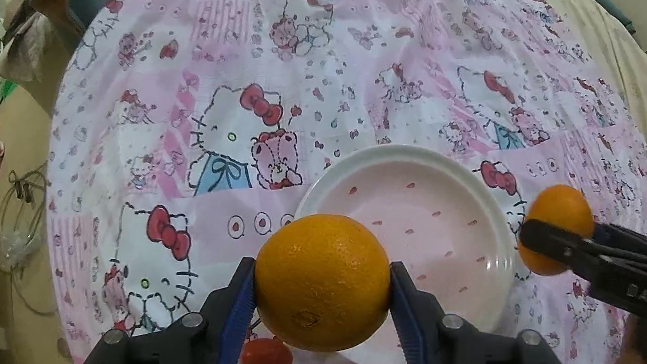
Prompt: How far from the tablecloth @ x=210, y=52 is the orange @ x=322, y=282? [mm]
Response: 329 mm

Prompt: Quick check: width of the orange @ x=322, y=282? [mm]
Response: 53 mm

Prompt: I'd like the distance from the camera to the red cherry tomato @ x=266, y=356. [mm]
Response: 172 mm

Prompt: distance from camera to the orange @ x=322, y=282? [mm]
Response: 96 mm

